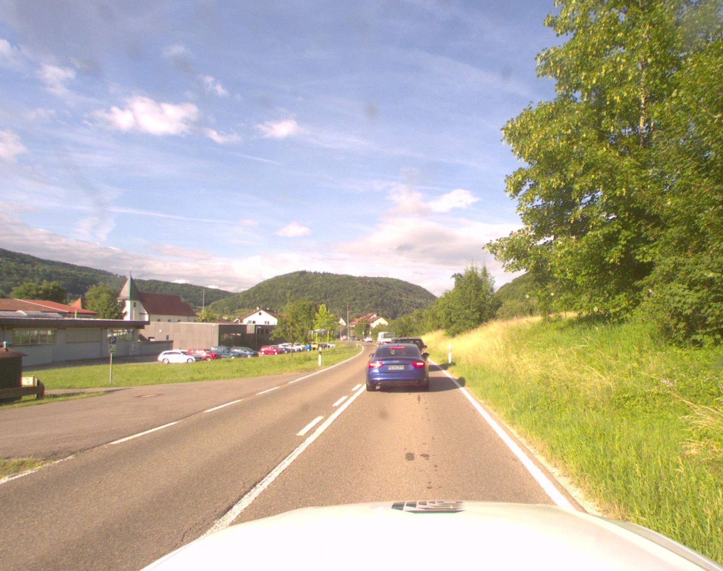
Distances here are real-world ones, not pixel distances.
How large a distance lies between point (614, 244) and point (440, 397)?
22.6 feet

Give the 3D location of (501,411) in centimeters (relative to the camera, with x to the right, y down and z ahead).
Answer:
(277, 241, 801)

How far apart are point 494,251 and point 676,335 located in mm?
7744

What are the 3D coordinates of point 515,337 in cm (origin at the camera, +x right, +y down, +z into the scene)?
(978, 318, 2606)

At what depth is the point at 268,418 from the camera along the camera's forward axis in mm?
8570

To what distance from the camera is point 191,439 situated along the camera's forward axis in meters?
6.87

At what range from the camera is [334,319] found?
78.8 m

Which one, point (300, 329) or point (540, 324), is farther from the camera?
point (300, 329)

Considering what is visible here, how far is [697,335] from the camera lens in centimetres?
855

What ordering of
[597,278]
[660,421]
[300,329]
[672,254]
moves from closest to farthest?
[660,421], [672,254], [597,278], [300,329]

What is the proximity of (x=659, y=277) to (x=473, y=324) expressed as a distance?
118ft

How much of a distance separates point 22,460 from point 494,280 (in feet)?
141

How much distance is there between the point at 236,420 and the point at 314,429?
1838mm

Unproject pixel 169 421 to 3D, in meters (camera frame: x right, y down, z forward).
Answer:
(-3.55, 2.57, 8.57)

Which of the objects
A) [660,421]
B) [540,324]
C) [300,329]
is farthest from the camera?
[300,329]

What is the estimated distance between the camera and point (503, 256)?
673 inches

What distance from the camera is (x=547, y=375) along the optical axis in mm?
10395

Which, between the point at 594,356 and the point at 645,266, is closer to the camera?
the point at 594,356

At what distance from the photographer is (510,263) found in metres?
14.8

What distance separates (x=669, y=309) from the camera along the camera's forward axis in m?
8.93

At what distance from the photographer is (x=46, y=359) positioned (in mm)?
50639

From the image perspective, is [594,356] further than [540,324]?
No

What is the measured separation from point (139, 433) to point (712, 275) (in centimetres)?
1024
